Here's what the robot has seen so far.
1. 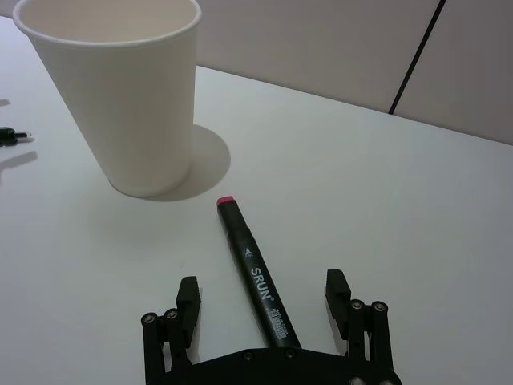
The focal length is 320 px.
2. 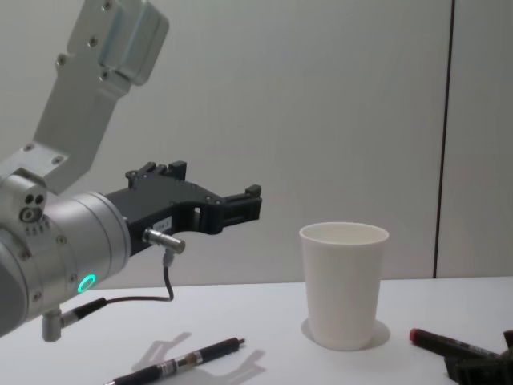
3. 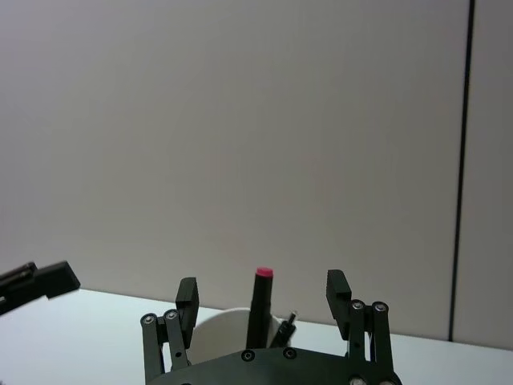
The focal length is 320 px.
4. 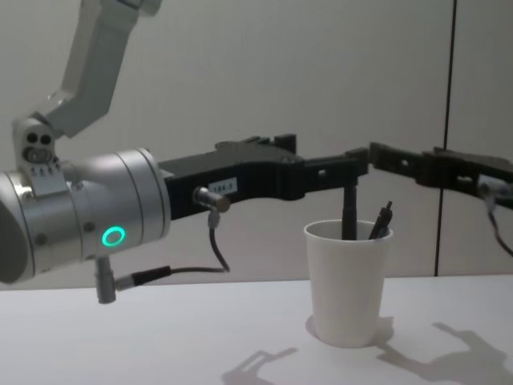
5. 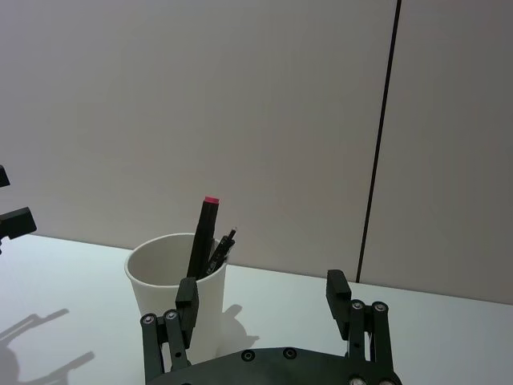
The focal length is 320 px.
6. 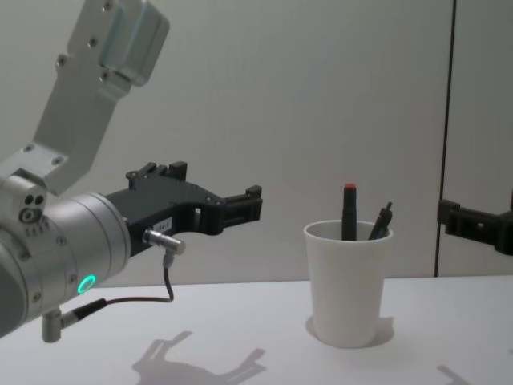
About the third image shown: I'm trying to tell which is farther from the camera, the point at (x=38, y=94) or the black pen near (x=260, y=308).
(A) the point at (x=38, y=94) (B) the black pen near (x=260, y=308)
A
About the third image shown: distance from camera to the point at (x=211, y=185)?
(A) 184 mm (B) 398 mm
B
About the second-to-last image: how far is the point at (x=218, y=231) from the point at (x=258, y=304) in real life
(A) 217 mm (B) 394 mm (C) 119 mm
C
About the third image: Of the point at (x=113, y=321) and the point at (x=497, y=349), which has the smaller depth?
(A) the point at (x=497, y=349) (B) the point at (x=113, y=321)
A
